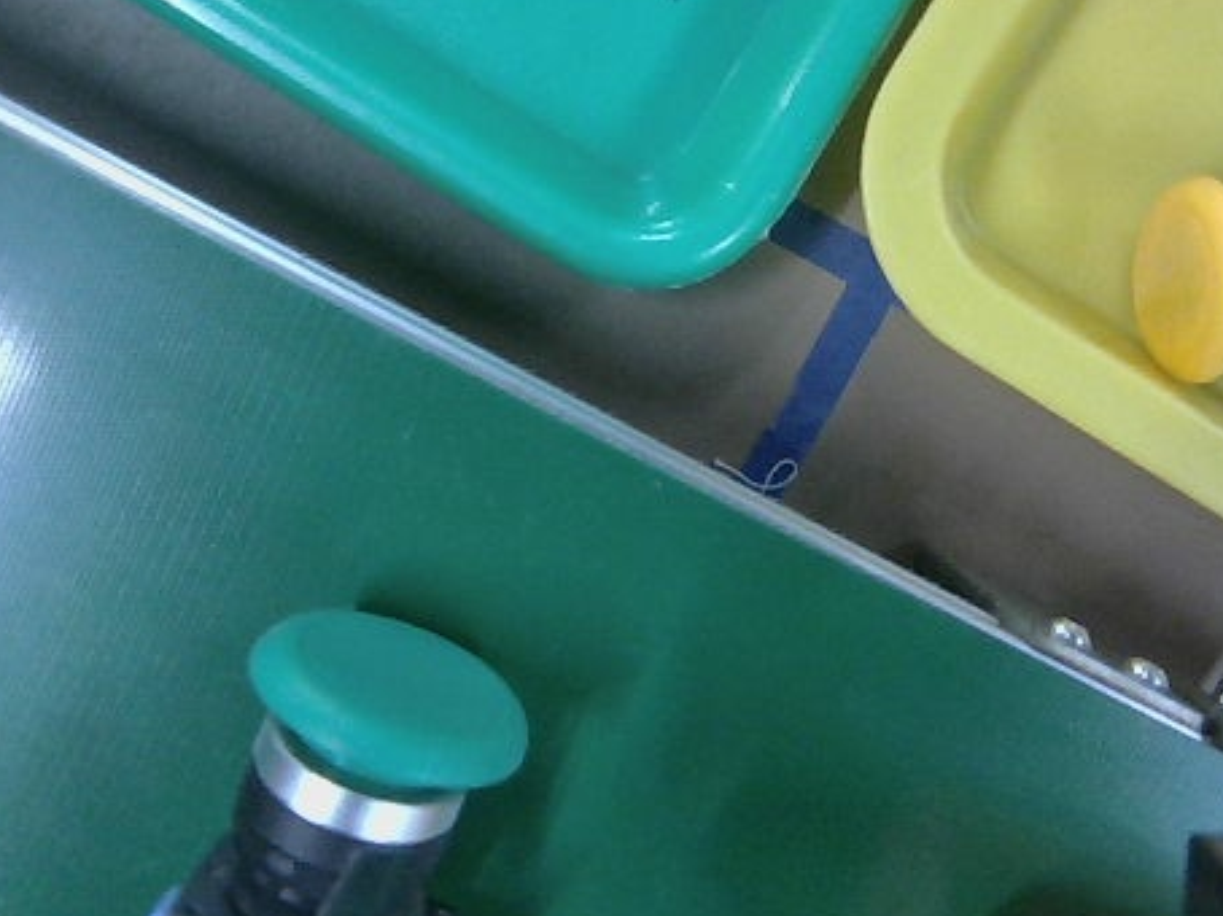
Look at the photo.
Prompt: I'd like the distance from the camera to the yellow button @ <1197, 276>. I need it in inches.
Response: About 9.0 in

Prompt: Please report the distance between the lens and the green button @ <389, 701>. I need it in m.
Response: About 0.168 m

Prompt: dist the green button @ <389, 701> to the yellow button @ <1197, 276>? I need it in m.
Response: About 0.158 m

